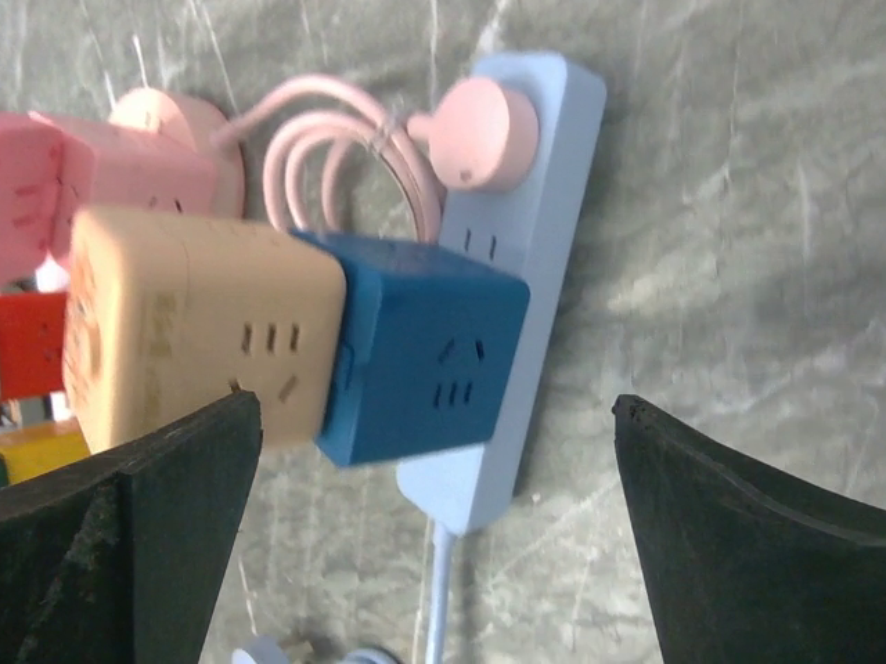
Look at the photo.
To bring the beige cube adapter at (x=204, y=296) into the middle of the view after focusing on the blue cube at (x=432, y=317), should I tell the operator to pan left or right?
Left.
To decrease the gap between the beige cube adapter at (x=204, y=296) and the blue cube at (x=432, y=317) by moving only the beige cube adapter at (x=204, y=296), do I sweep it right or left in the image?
Right.
